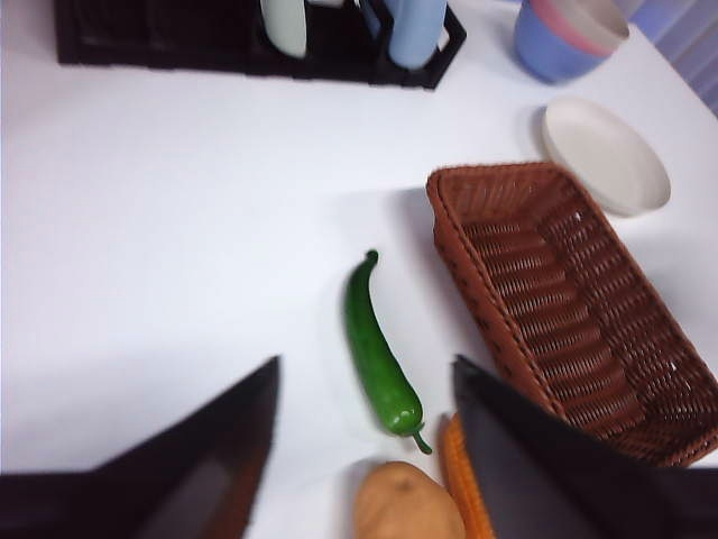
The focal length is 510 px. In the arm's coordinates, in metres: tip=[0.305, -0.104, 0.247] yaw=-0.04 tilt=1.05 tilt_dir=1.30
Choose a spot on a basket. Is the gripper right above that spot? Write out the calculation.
Basket: at (572, 316)
Spot straight below the gripper: (228, 532)
Gap right in the image ~ 0.281 m
Gap up in the image ~ 0.194 m
Image right, in the arm's axes = (cos(yaw), sin(yaw)) = (cos(-0.04), sin(-0.04)) = (0.999, -0.040)
Image up, in the arm's axes = (-sin(yaw), cos(yaw)) = (0.040, 0.999)
Move = gap right * image right + gap up * image up = 0.281 * (0.999, -0.040) + 0.194 * (0.040, 0.999) = (0.288, 0.183) m
Goal = tip + move = (0.305, -0.104) + (0.288, 0.183) = (0.593, 0.079) m
Distance to move = sqrt(0.288**2 + 0.183**2) = 0.341 m
Lined up (within 0.02 m)? 0.341 >= 0.02, so no
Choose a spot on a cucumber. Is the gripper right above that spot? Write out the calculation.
Cucumber: at (376, 353)
Spot straight below the gripper: (228, 532)
Gap right in the image ~ 0.081 m
Gap up in the image ~ 0.116 m
Image right, in the arm's axes = (cos(yaw), sin(yaw)) = (cos(-0.04), sin(-0.04)) = (0.999, -0.040)
Image up, in the arm's axes = (-sin(yaw), cos(yaw)) = (0.040, 0.999)
Move = gap right * image right + gap up * image up = 0.081 * (0.999, -0.040) + 0.116 * (0.040, 0.999) = (0.086, 0.113) m
Goal = tip + move = (0.305, -0.104) + (0.086, 0.113) = (0.391, 0.009) m
Distance to move = sqrt(0.086**2 + 0.113**2) = 0.142 m
Lined up (within 0.02 m)? 0.142 >= 0.02, so no
